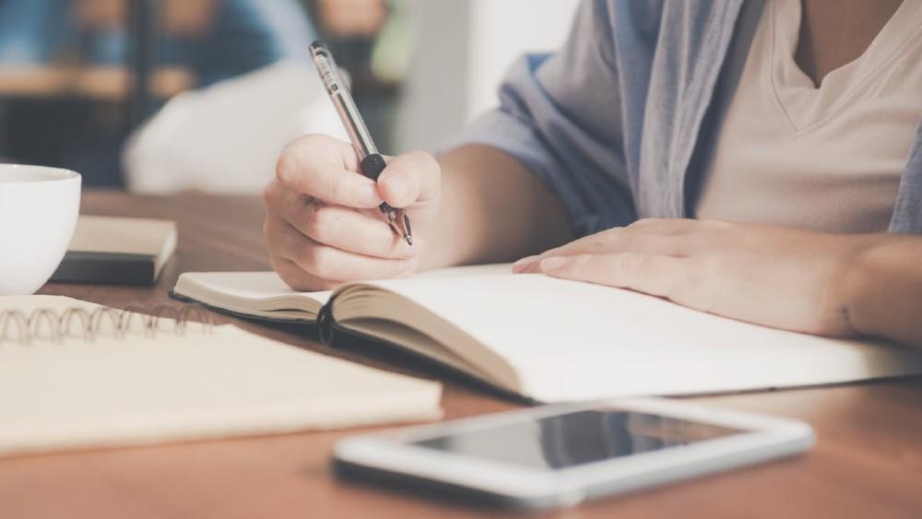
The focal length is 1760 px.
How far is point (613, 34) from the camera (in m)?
1.147
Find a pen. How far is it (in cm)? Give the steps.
Pixel: (357, 133)
Opposite edges: (314, 42), (408, 243)
Size in pixels = √((408 - 314)² + (243 - 42)²) = 222 px
Actual size ≈ 11.5 cm
Distance from the camera = focal length × actual size / size in pixels = 1760 × 11.5 / 222 = 91.2 cm
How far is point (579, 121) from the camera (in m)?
1.215
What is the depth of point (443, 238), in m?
1.018
